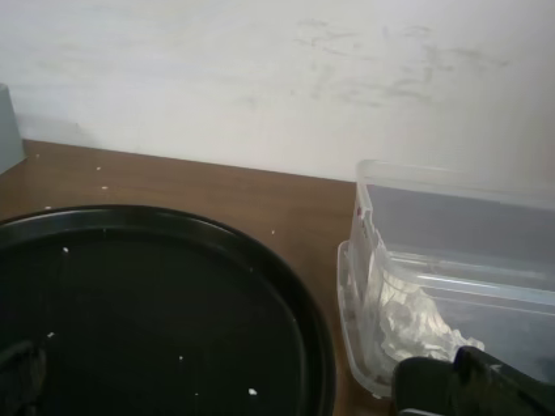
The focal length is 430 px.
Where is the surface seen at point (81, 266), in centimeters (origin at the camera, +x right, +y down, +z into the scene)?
(-18.3, 5.5, 38.3)

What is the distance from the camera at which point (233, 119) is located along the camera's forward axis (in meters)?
0.615

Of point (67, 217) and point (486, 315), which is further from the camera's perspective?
point (67, 217)

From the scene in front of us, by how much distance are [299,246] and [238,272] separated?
0.089 metres

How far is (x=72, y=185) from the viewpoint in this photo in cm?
52.6

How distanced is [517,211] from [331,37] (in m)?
0.303

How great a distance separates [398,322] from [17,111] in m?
0.634

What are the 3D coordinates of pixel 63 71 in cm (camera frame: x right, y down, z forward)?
(-31.4, -20.1, 59.8)

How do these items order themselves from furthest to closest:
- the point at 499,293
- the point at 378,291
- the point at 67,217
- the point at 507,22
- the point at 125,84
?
the point at 125,84
the point at 507,22
the point at 67,217
the point at 378,291
the point at 499,293

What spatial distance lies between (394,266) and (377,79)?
36.7cm

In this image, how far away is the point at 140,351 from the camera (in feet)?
1.005

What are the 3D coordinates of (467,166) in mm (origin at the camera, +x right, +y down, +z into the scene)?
(268, -58, 622)

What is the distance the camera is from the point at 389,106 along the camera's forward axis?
591 millimetres

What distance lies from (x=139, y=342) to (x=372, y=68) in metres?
0.447

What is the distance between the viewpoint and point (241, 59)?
575mm

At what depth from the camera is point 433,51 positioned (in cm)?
55.6

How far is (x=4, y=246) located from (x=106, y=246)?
9.6 centimetres

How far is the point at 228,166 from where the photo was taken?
63.3 centimetres

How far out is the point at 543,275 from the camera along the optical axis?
0.463 meters

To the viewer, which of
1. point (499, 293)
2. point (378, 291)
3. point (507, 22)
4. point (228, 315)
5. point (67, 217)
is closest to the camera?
point (499, 293)

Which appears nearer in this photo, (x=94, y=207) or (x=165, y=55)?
(x=94, y=207)

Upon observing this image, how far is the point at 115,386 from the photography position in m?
0.277

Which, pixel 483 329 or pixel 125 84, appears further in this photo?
pixel 125 84
